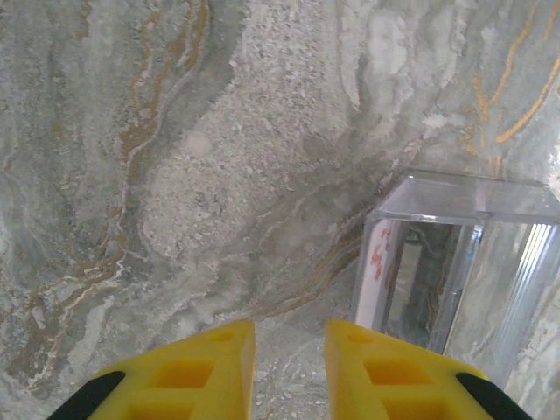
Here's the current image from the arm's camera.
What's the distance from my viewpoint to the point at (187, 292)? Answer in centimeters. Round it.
19 cm

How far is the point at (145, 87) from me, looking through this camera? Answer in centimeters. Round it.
16 cm

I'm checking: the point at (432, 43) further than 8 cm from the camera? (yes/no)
yes

